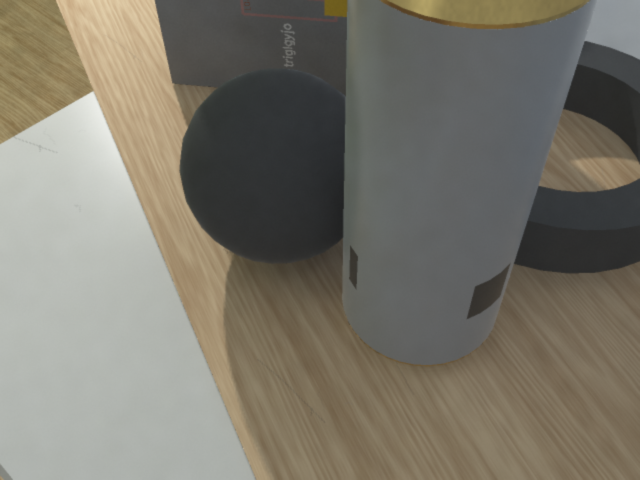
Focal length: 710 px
Can you tell how far the ball located at (x=268, y=165) is from the camera?
a) 111 millimeters
b) 787 millimeters
c) 410 millimeters
d) 213 millimeters

d

Give me the range from the camera to the surface at (x=338, y=52).
a) 446 millimeters
b) 969 millimeters
c) 657 millimeters
d) 302 millimeters

d

Which of the surface at (x=536, y=71) and the surface at (x=163, y=390) is at the front, depth-wise?
a) the surface at (x=536, y=71)
b) the surface at (x=163, y=390)

a

Determine whether the surface at (x=619, y=107) is positioned farther from the camera than the surface at (x=263, y=380).
a) Yes
b) No

a

please estimate depth for the surface at (x=485, y=342)
a) 499 millimeters
b) 239 millimeters

b

